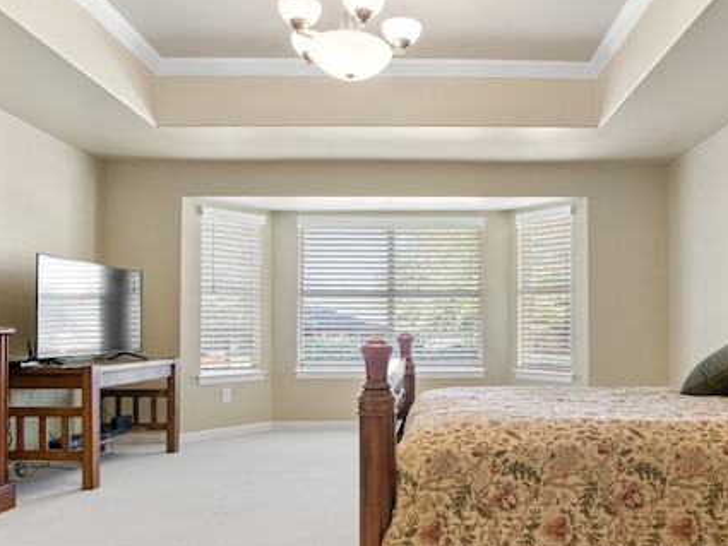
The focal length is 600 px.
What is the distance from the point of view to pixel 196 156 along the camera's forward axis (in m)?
5.27

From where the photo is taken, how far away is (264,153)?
510cm

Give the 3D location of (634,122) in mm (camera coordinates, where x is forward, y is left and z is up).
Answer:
(3965, -1860, 1035)

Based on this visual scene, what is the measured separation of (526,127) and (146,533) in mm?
3382

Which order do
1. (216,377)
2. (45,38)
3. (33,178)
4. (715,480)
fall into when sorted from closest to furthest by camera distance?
(715,480)
(45,38)
(33,178)
(216,377)

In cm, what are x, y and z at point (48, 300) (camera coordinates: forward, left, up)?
(412, 201, -19)

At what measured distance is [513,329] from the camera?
5683 millimetres

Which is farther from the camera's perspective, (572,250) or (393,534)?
(572,250)

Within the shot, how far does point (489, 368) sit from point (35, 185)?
4026 millimetres

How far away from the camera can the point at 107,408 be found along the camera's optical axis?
5.39 metres

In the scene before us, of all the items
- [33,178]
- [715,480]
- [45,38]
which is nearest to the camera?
[715,480]

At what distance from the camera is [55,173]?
491 centimetres

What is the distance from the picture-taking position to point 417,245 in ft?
19.5

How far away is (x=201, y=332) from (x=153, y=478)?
1661mm

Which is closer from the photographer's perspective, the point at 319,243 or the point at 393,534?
the point at 393,534

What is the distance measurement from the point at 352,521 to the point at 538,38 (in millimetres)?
3094

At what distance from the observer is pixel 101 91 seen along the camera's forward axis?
3854 millimetres

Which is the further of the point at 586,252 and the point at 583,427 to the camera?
the point at 586,252

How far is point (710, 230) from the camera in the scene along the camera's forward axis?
4192 millimetres

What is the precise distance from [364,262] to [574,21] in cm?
310

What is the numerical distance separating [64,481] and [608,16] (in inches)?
177

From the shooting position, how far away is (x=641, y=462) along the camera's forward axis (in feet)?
5.96

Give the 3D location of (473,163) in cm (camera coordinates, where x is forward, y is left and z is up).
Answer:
(519, -97, 95)
